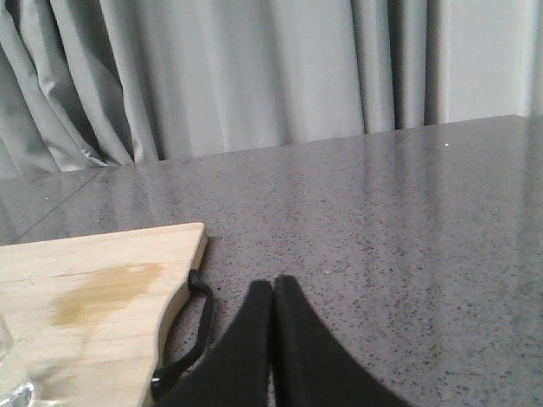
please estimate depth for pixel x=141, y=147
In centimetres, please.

69.7cm

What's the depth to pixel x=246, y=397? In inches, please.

2.6in

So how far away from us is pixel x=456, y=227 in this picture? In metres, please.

0.360m

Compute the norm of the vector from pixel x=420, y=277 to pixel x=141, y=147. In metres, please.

0.530m

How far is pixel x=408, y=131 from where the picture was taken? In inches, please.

26.5in

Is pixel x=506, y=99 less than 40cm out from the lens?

No

